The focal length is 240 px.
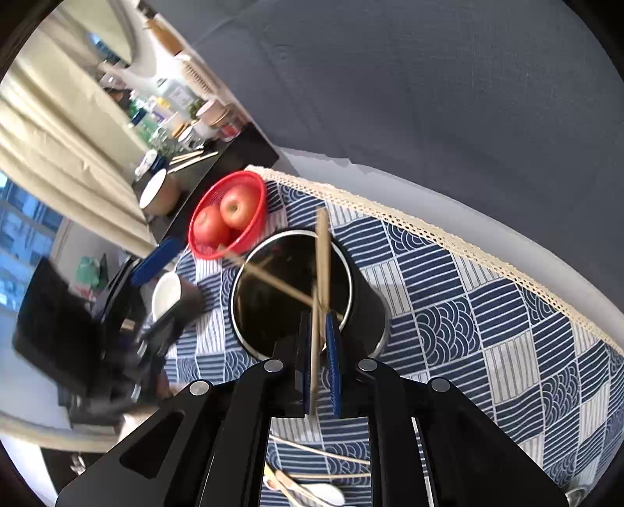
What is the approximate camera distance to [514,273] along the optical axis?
225 mm

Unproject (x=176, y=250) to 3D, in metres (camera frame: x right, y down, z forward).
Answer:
(-0.116, -0.008, 0.184)

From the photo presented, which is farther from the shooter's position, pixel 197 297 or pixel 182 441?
pixel 197 297

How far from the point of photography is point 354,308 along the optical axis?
0.476 ft

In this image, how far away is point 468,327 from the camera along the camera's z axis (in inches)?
9.26

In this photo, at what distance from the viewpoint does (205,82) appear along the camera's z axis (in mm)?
349

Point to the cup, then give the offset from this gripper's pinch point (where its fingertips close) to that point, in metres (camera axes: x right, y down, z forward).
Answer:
(362,304), offset (0.034, -0.006, 0.032)

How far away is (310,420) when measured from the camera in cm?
26.8

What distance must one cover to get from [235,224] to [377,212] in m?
0.227

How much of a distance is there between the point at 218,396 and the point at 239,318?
0.382 ft

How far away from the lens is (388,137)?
271mm

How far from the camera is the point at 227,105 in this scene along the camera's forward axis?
42.0 cm

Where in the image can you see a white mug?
[166, 298]

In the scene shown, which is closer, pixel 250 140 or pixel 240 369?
pixel 240 369

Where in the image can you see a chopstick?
(314,350)

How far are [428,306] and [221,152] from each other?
19.76 inches

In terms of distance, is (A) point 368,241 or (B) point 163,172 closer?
(A) point 368,241

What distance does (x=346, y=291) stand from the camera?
6.16 inches

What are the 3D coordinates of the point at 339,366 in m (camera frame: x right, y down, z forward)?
(0.010, 0.038, 0.079)

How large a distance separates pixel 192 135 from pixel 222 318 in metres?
0.493
